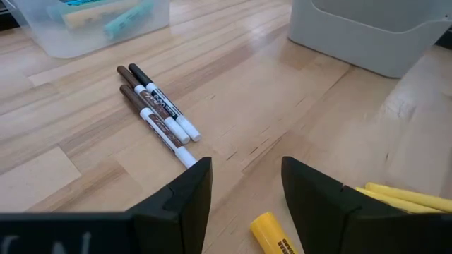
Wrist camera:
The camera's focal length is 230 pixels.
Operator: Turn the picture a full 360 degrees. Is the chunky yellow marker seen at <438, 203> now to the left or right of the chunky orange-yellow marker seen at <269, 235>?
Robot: right
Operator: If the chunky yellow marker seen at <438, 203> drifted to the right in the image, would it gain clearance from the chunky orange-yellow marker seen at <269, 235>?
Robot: yes
